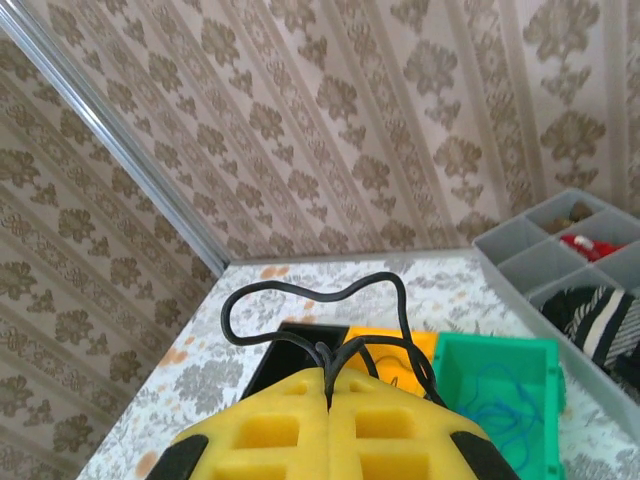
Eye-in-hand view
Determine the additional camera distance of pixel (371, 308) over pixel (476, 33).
The gap is 7.8 inches.

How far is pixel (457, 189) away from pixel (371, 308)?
9.1 inches

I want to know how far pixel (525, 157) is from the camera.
Roughly 20.5 inches from the viewpoint.

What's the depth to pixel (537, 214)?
Roughly 20.8 inches.

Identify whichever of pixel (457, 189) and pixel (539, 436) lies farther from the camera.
pixel (457, 189)

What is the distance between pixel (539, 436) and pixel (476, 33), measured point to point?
Somewhere around 17.5 inches.

